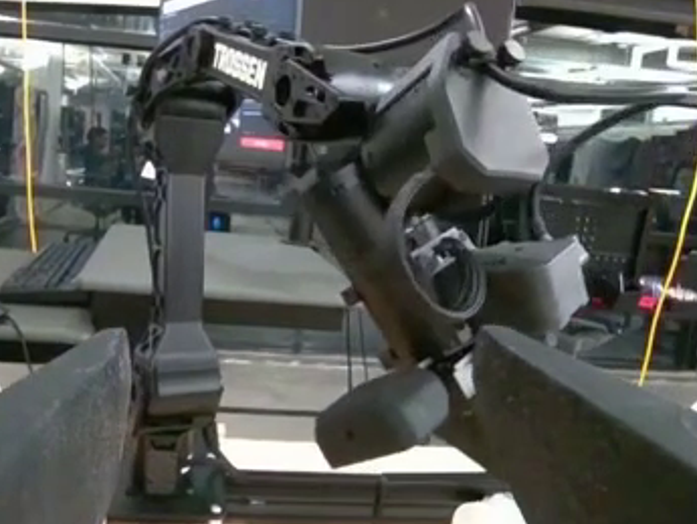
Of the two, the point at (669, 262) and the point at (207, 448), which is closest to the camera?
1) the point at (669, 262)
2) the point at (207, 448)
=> 2
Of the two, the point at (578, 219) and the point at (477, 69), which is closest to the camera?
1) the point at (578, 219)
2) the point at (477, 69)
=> 2
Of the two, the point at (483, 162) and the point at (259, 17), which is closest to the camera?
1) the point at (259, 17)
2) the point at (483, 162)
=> 2
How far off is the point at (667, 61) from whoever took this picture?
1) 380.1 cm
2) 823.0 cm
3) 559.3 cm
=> 1
